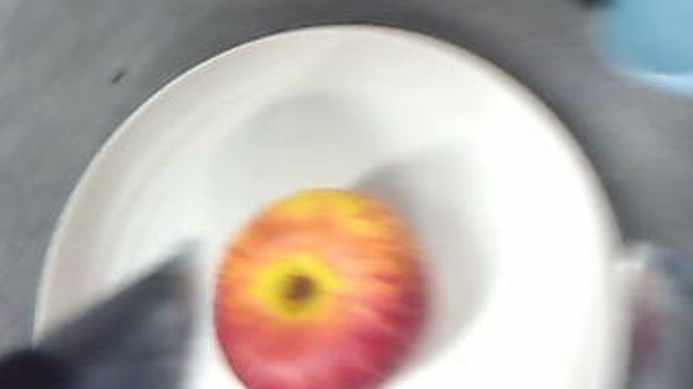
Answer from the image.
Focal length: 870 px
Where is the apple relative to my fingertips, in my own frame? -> 0.029 meters to the left, 0.073 meters down, 0.106 meters forward.
